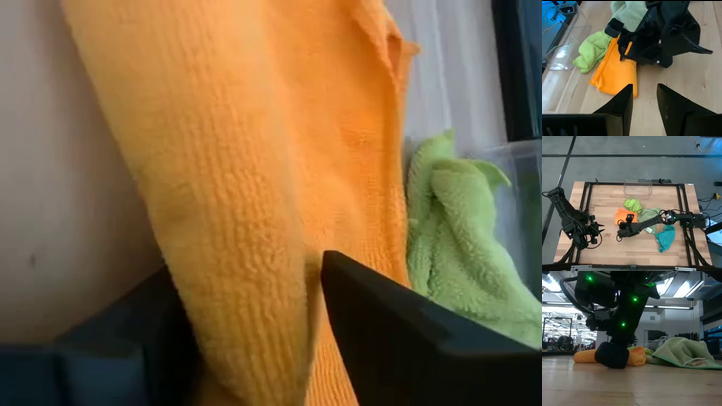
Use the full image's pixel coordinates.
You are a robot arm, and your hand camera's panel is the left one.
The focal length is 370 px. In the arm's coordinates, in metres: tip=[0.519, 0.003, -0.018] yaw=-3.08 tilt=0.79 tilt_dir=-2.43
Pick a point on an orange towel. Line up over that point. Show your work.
Orange towel: at (244, 305)
Going straight down, the gripper lands at: (268, 265)
Gap right in the picture ≈ -0.029 m
Gap up in the picture ≈ -0.005 m
Picture right, in the arm's axes = (cos(yaw), sin(yaw)) = (cos(-3.08), sin(-3.08)) = (-0.998, -0.062)
Picture up, in the arm's axes = (-sin(yaw), cos(yaw)) = (0.062, -0.998)
Move = gap right × picture right + gap up × picture up = -0.029 × (-0.998, -0.062) + (-0.005) × (0.062, -0.998) = (0.029, 0.007) m
Target = tip + move = (0.519, 0.003) + (0.029, 0.007) = (0.548, 0.010) m
Length of the move = √(0.029² + 0.007²) = 0.030 m
Lined up before moving (within 0.02 m)? 0.030 ≥ 0.02, so no
